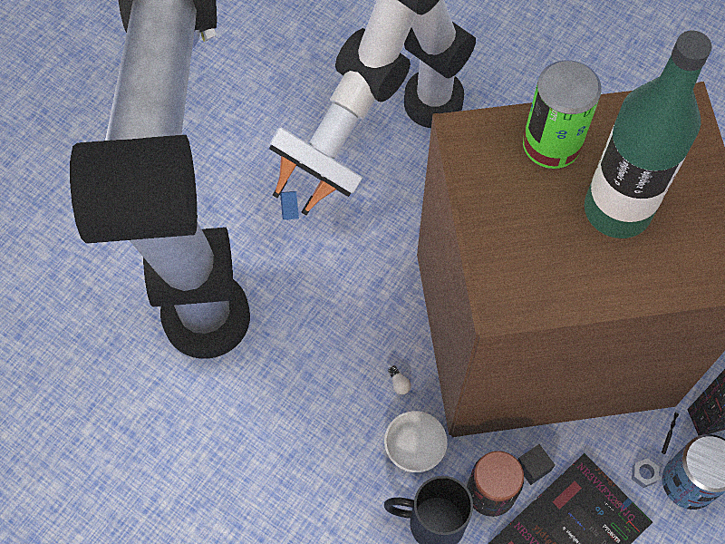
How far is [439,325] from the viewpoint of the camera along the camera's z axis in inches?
57.44

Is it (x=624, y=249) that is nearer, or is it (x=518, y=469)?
(x=624, y=249)

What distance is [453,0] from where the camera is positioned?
180.3 centimetres

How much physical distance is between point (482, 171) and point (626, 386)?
364 millimetres

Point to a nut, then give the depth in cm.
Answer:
(650, 467), 147.7 cm

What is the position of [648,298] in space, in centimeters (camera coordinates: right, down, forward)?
(30.4, 2.8, 117.3)

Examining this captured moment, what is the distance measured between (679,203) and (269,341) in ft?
2.017

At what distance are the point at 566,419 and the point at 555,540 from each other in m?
0.165

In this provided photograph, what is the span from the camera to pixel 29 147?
5.539ft

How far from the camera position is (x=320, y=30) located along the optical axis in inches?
70.02

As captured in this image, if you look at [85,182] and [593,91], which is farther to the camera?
[593,91]

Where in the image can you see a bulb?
(399, 381)

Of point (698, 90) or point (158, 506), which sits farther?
point (158, 506)

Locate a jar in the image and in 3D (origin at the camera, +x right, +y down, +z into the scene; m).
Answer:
(496, 483), at (0.167, 0.264, 1.379)

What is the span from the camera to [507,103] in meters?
1.723

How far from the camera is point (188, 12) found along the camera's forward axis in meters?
1.209

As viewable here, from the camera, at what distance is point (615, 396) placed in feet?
4.703

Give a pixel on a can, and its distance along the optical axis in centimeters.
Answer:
[561, 113], 113.2 centimeters

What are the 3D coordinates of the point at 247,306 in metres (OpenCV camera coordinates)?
(-0.161, 0.048, 1.548)

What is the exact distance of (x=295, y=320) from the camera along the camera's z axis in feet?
5.162

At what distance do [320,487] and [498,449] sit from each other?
9.73 inches
